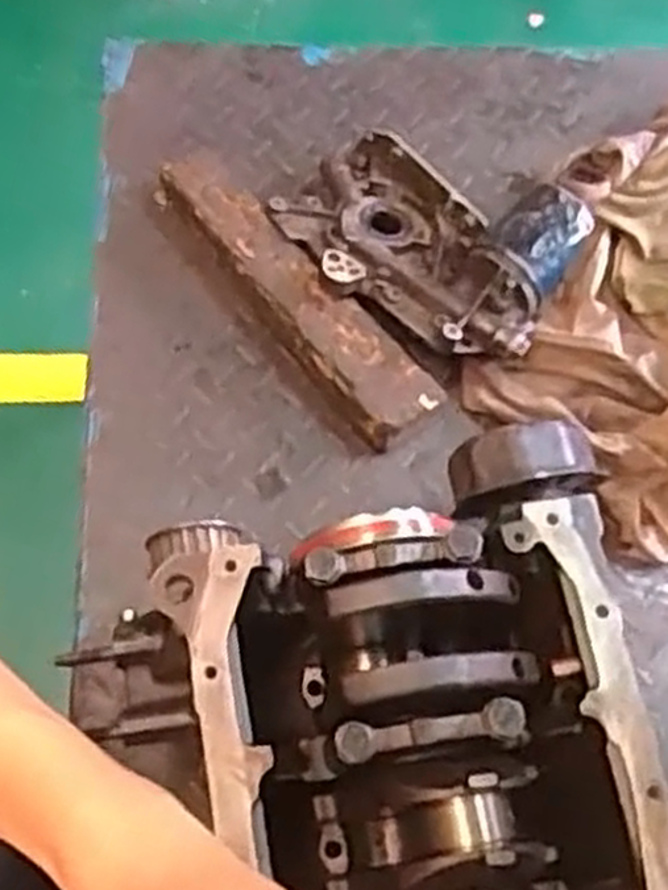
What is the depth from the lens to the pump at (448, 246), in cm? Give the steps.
Edges: (267, 201), (528, 346)
Actual size across the line of sight ~ 26.1 cm
Size in pixels = sqrt((528 - 267)**2 + (346 - 201)**2) = 299 px
Focal length ~ 1050 px
Distance = focal length * actual size / size in pixels = 1050 * 26.1 / 299 = 91.7 cm
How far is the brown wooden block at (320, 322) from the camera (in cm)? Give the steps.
Edges: (160, 169), (414, 424)
Actual size across the line of sight ~ 31.6 cm
Size in pixels = sqrt((414 - 160)**2 + (424 - 169)**2) = 360 px
Distance = focal length * actual size / size in pixels = 1050 * 31.6 / 360 = 92.2 cm
